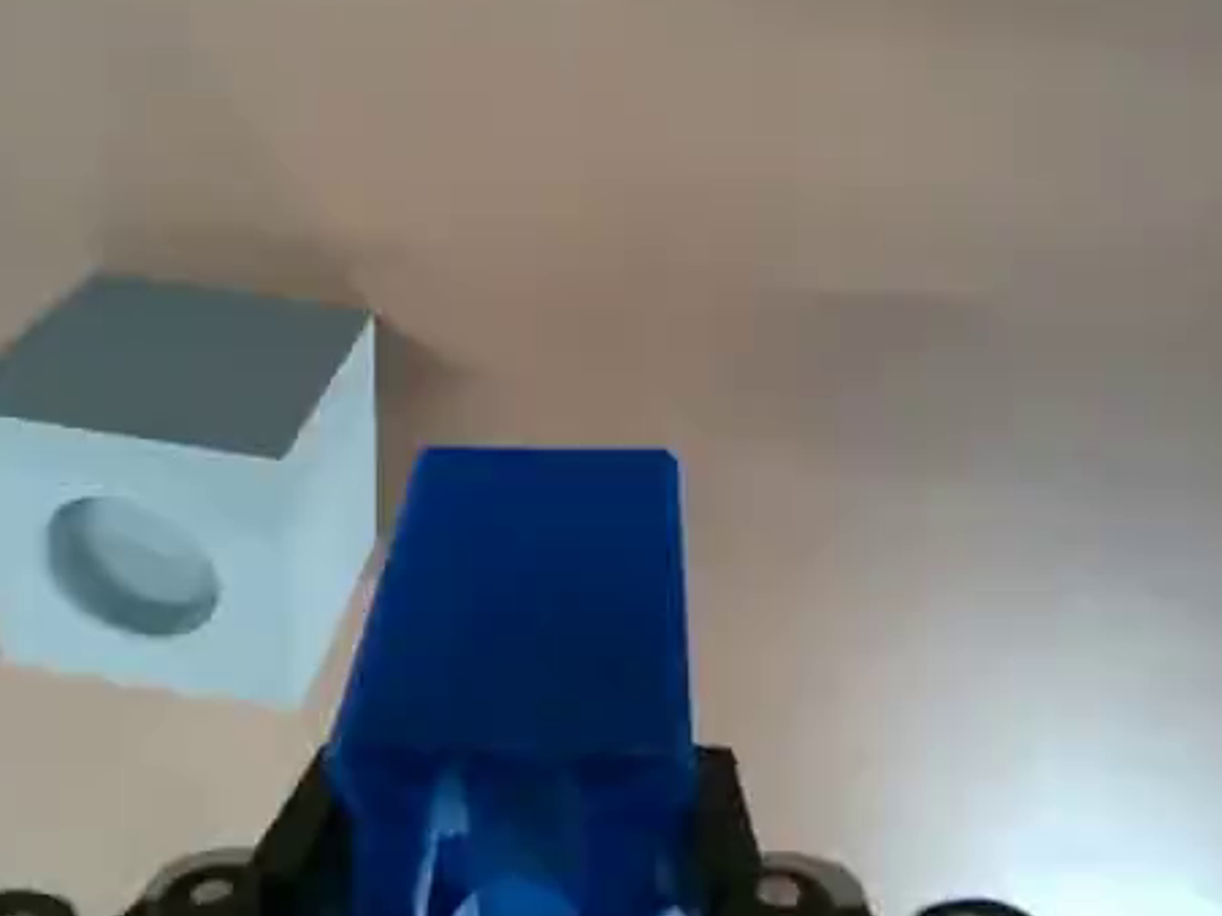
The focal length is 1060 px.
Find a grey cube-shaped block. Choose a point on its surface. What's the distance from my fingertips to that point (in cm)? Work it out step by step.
Where the fingertips would meet: pixel (529, 795), depth ≈ 15.6 cm
Grey cube-shaped block: pixel (161, 459), depth ≈ 26.3 cm
Ahead = object depth - fingertip depth = 26.3 - 15.6 = 10.7 cm
Right of the fingertips ≈ -9.8 cm
Down from the fingertips ≈ -4.9 cm
Straight-line distance = √(ahead² + right² + down²) = √(10.7² + (-9.8)² + (-4.9)²) = 15.3 cm
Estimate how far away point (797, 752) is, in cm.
40.4
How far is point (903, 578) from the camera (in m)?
0.35
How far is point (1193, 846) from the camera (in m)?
0.41
